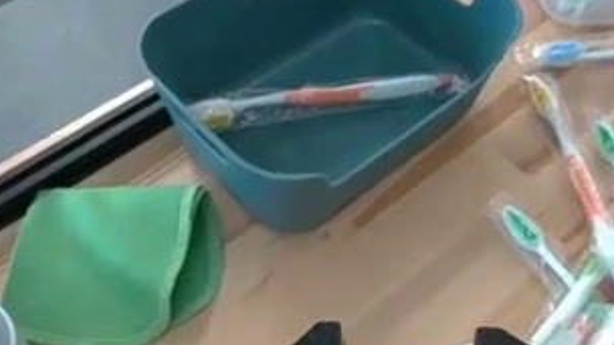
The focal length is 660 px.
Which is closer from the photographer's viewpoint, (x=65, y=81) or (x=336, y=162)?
(x=336, y=162)

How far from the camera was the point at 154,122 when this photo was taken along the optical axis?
0.433 meters

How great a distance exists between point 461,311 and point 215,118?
185 millimetres

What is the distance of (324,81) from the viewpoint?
1.504ft

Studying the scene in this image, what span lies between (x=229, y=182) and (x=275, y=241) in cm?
4.5

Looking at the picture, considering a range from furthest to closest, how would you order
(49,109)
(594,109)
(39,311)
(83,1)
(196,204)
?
(83,1) > (49,109) > (594,109) > (196,204) > (39,311)

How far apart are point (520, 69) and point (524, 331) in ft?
0.668

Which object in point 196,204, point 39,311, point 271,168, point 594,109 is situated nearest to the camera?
point 39,311

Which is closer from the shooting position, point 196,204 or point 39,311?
point 39,311

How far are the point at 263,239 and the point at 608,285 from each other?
0.205 metres

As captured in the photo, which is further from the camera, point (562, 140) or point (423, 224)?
point (562, 140)

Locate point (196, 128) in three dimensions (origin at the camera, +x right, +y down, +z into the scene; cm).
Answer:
(-5.8, -2.3, 35.5)

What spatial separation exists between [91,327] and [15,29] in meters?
1.558

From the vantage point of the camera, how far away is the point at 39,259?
14.38 inches

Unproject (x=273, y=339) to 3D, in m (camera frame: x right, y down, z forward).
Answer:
(-0.018, 0.092, 0.353)

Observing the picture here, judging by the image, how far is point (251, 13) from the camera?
16.92 inches

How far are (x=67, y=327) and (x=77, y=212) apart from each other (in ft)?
0.226

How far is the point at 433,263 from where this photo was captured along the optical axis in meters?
0.381

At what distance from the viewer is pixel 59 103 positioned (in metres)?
1.574

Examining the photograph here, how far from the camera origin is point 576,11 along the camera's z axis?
0.496 m

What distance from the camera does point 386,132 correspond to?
43.2 centimetres

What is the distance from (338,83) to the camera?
438mm

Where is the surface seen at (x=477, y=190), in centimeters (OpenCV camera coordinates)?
(10.9, 1.2, 41.2)
